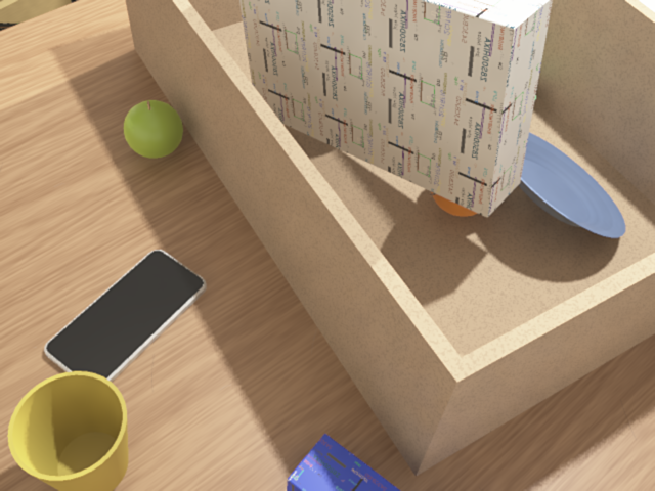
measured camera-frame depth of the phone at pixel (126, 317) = 65 centimetres
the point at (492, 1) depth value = 54 centimetres
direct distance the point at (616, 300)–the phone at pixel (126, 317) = 41 centimetres
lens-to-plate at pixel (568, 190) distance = 76 centimetres
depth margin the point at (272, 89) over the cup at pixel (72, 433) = 16 centimetres
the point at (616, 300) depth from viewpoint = 51 centimetres
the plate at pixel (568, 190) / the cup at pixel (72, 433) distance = 53 centimetres
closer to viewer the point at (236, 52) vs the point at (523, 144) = The point at (523, 144)
